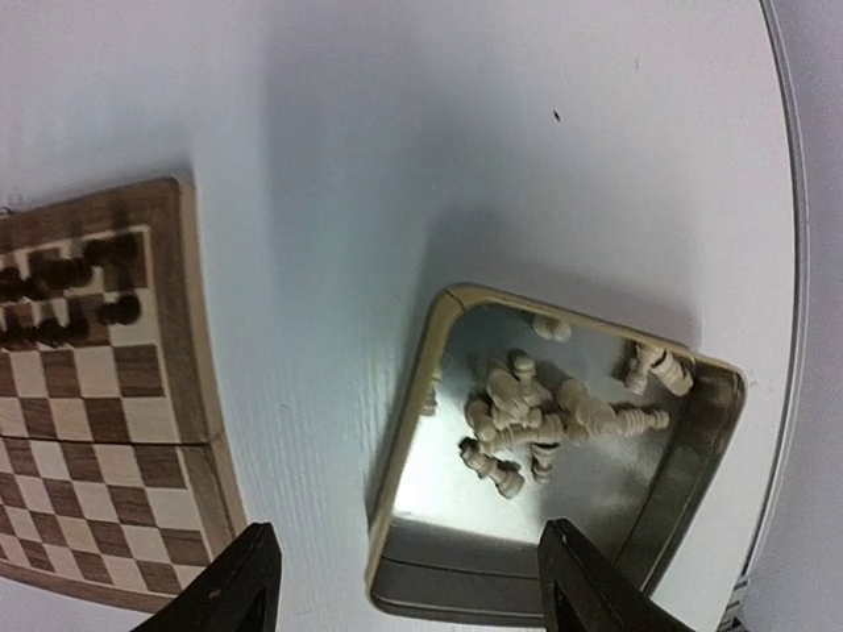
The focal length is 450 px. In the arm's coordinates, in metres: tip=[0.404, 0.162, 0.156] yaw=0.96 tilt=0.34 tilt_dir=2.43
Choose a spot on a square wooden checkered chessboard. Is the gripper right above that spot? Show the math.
Square wooden checkered chessboard: pixel (121, 500)
Where the gripper would land: (399, 375)
Error right in the image ~ -0.178 m
Error up in the image ~ -0.077 m
Image right, in the arm's axes = (cos(yaw), sin(yaw)) = (cos(0.96), sin(0.96)) = (0.574, 0.819)
Image up, in the arm's axes = (-sin(yaw), cos(yaw)) = (-0.819, 0.574)
Move = error right * image right + error up * image up = -0.178 * (0.574, 0.819) + (-0.077) * (-0.819, 0.574) = (-0.039, -0.190) m
Target = tip + move = (0.404, 0.162) + (-0.039, -0.190) = (0.365, -0.028) m
Distance to move = sqrt((-0.039)**2 + (-0.190)**2) = 0.194 m
Lined up (within 0.02 m)? 0.194 >= 0.02, so no
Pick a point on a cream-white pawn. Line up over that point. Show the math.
Cream-white pawn: pixel (505, 473)
Where the gripper would land: (399, 375)
Error right in the image ~ 0.059 m
Error up in the image ~ -0.059 m
Image right, in the arm's axes = (cos(yaw), sin(yaw)) = (cos(0.96), sin(0.96)) = (0.574, 0.819)
Image up, in the arm's axes = (-sin(yaw), cos(yaw)) = (-0.819, 0.574)
Move = error right * image right + error up * image up = 0.059 * (0.574, 0.819) + (-0.059) * (-0.819, 0.574) = (0.082, 0.014) m
Target = tip + move = (0.404, 0.162) + (0.082, 0.014) = (0.486, 0.176) m
Distance to move = sqrt(0.082**2 + 0.014**2) = 0.083 m
Lined up to begin with (within 0.02 m)? 0.083 >= 0.02, so no
